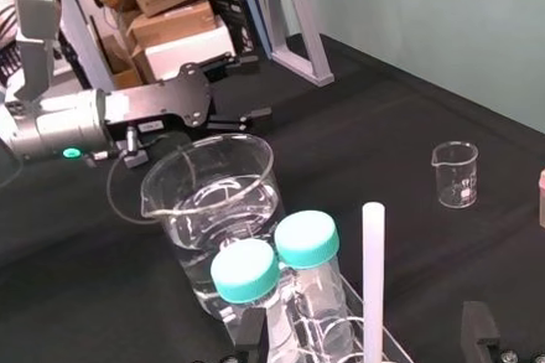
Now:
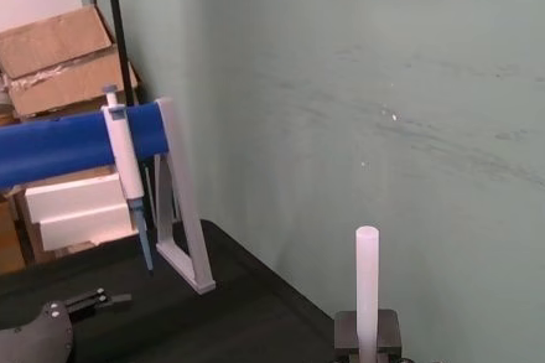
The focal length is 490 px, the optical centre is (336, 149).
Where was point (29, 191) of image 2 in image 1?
[148, 50]
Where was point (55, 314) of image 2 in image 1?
[191, 72]
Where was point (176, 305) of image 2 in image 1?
[299, 96]
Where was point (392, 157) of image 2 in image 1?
out of view
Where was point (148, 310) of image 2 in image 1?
[273, 102]
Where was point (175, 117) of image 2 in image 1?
out of view
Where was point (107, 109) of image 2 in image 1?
out of view
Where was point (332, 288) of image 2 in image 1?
hidden
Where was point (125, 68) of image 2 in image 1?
out of view
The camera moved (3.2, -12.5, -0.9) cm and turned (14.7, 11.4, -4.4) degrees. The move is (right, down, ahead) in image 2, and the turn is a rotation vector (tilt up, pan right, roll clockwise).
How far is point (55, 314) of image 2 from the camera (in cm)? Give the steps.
Match in image 1: (191, 72)
Lens distortion: small
With the camera's turn undone = (191, 72) rotated by (-14.7, -11.4, 4.4) degrees = (81, 182)
Parallax in y = 182 - 314 = -132 px
Pixels from centre = 182 - 149 = 33 px
Depth = (focal length * move down - pixels from centre * move ahead) / parallax = (490 * (-12.5) - 33 * (-0.9)) / (-132) = (-6125 - (-29.7)) / (-132) = -6095.3 / (-132) = 46.2 cm
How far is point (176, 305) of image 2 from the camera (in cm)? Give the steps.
Match in image 1: (299, 96)
Lens distortion: small
With the camera's turn undone = (299, 96) rotated by (-14.7, -11.4, 4.4) degrees = (197, 216)
Parallax in y = 216 - 305 = -89 px
Pixels from centre = 216 - 149 = 67 px
Depth = (focal length * move down - pixels from centre * move ahead) / parallax = (490 * (-12.5) - 67 * (-0.9)) / (-89) = (-6125 - (-60.3)) / (-89) = -6064.7 / (-89) = 68.1 cm
